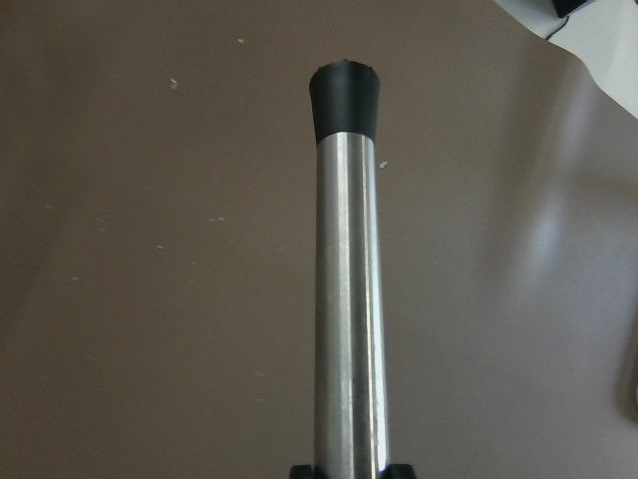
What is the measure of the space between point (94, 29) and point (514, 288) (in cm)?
42.6

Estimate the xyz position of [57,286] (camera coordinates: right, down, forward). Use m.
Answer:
(-0.177, 0.030, 0.312)

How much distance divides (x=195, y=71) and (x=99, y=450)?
280 millimetres

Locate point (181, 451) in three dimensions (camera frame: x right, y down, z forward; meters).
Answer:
(-0.103, 0.156, 0.345)

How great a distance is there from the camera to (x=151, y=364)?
0.34 meters

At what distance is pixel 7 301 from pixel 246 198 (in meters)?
0.17

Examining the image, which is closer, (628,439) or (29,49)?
(29,49)

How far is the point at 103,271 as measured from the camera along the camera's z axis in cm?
32.3

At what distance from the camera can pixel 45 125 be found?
30.8 centimetres

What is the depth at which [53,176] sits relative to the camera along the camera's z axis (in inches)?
12.21

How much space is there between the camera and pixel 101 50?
320 millimetres

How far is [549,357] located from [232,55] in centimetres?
42.5

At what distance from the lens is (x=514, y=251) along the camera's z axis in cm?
46.4

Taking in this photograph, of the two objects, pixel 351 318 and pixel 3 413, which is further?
pixel 3 413

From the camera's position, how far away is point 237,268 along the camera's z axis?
0.36m

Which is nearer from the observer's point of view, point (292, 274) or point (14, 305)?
point (14, 305)

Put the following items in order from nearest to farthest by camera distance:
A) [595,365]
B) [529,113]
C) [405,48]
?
[405,48] → [529,113] → [595,365]

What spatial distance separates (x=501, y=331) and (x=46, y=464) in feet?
1.31

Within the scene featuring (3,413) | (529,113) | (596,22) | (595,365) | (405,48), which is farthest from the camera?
(596,22)

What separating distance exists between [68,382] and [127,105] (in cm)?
19.6

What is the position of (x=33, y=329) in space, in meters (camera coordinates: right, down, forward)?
(-0.190, 0.058, 0.308)

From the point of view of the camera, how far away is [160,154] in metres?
0.34

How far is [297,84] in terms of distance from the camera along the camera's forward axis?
1.227ft
